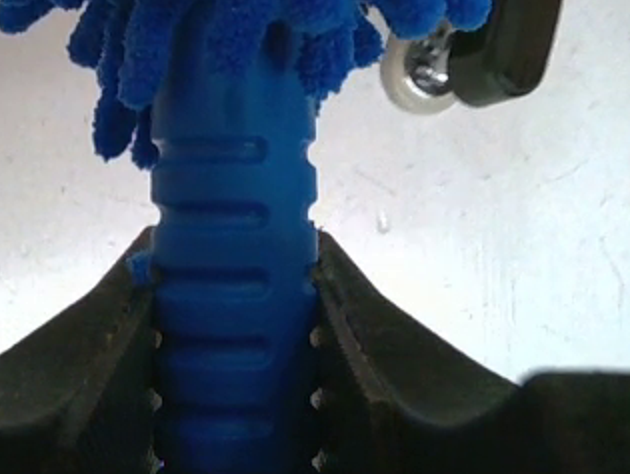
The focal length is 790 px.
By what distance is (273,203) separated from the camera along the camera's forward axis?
109 mm

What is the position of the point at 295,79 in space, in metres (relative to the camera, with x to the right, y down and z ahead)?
(-0.003, -0.022, 0.110)

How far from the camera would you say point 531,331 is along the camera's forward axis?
1.215 feet

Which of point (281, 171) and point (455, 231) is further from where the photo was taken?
point (455, 231)

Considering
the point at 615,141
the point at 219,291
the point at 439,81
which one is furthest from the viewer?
the point at 615,141

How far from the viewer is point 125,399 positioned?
0.085 meters

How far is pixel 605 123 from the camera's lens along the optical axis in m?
0.365

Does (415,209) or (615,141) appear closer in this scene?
(415,209)

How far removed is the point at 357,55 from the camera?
119 millimetres

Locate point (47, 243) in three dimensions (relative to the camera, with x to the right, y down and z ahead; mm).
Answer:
(-96, 2, 275)

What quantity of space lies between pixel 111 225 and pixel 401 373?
0.216 m

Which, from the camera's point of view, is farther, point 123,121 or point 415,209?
point 415,209

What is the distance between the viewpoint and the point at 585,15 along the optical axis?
1.149ft

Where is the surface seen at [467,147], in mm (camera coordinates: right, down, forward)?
(64, -39, 338)

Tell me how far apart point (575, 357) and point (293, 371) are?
0.301 metres

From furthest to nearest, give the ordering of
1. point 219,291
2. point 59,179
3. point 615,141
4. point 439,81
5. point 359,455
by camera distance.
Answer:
point 615,141 → point 439,81 → point 59,179 → point 219,291 → point 359,455

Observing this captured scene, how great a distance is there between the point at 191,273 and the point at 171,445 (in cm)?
2.3

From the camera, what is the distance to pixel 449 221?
1.121 ft

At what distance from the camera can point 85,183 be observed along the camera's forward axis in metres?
0.276

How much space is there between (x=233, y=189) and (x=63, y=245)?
0.188 metres

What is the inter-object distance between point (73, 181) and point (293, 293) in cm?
18.5

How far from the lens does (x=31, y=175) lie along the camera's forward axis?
0.880 ft

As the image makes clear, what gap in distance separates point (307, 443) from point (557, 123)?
27.7cm
